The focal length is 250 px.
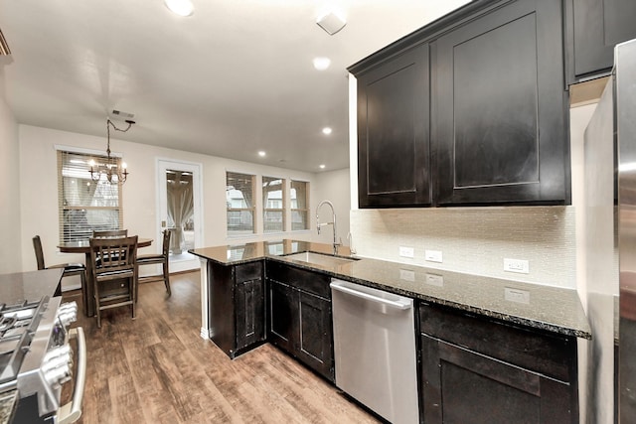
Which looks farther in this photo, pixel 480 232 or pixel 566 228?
pixel 480 232

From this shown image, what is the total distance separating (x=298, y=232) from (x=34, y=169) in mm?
5586

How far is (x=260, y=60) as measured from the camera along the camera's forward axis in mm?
2129

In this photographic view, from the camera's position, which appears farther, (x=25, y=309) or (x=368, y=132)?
(x=368, y=132)

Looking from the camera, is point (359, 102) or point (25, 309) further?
point (359, 102)

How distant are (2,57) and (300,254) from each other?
295 centimetres

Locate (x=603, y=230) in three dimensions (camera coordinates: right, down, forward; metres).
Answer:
(1.01, 0.07, 0.90)

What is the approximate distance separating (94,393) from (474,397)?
95.9 inches

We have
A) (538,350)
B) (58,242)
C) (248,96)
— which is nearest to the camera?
(538,350)

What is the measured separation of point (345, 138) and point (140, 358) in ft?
13.0

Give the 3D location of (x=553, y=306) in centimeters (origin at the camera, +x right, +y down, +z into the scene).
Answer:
(104, 42, 113)

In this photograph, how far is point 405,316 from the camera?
1.37m

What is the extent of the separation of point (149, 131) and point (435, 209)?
4.25 meters

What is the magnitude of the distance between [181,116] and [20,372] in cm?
332

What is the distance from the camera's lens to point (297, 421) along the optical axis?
62.2 inches

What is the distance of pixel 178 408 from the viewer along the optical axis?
1.68 metres

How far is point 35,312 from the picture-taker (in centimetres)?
101

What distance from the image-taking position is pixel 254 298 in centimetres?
233

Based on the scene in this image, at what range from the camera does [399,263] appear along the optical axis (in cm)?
202

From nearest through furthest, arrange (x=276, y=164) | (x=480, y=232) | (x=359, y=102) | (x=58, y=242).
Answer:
(x=480, y=232), (x=359, y=102), (x=58, y=242), (x=276, y=164)

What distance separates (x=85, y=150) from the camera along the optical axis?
414 centimetres

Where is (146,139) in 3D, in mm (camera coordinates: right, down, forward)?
(-2973, -1258, 4406)

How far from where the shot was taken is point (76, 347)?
1.11 meters
